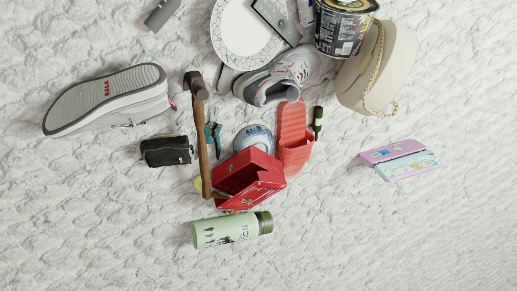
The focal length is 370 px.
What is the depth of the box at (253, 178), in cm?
93.4
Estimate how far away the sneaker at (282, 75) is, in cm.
83.7
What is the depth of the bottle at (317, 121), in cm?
100.1
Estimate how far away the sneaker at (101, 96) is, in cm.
74.6
